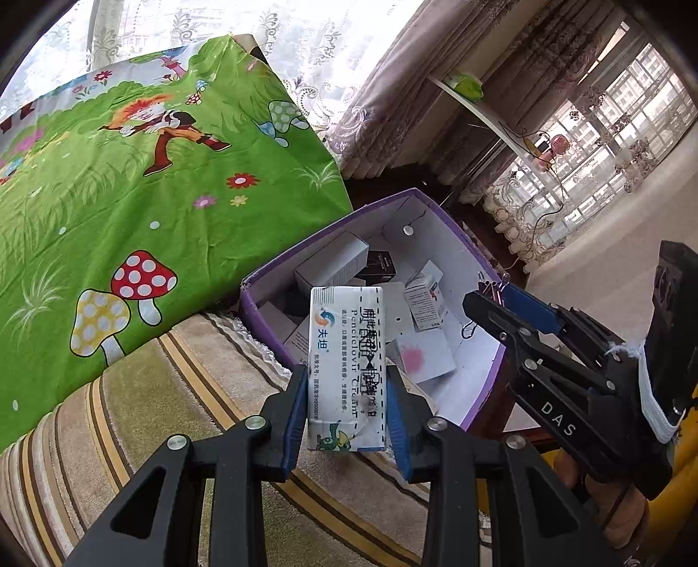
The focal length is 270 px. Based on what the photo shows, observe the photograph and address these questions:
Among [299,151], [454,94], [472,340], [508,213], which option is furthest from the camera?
[508,213]

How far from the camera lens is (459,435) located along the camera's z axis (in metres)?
0.069

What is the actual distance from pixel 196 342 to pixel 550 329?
237mm

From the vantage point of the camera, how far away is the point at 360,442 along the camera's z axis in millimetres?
97

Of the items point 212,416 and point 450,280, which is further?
point 450,280

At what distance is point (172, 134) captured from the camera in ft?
0.828

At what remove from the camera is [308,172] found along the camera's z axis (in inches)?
11.64

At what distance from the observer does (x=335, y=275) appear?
11.40 inches

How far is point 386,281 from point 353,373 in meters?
0.289

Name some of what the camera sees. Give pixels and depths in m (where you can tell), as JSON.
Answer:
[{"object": "purple cardboard box", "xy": [258, 301]}, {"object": "green cartoon cloth", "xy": [131, 196], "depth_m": 0.197}, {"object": "striped beige cushion", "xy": [153, 415], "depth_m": 0.101}]

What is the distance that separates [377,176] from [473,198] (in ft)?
2.330

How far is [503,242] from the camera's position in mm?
1518

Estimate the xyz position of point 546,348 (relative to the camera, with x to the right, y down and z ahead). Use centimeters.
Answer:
(10.1, 2.3, 10.5)

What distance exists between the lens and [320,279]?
282 millimetres

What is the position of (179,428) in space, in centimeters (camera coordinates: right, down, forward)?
(-7.8, 6.0, 10.0)

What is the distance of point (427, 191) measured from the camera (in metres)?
1.539

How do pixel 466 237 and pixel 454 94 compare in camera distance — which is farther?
pixel 454 94

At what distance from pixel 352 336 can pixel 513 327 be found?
0.295 ft
